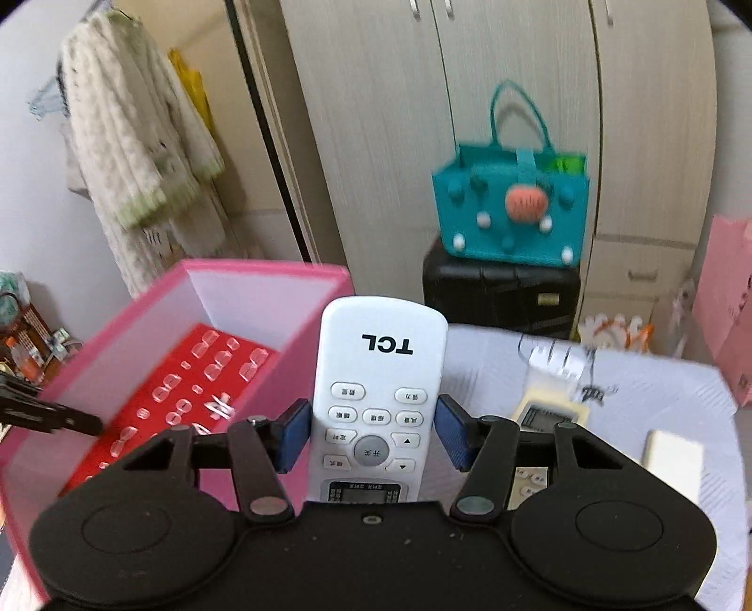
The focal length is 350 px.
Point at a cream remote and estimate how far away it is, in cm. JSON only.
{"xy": [379, 364], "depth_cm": 12.2}
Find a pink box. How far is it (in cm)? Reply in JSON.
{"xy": [272, 304], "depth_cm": 28.6}
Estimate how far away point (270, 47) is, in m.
0.776
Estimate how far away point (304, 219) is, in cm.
112.4
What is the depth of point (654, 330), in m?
0.775
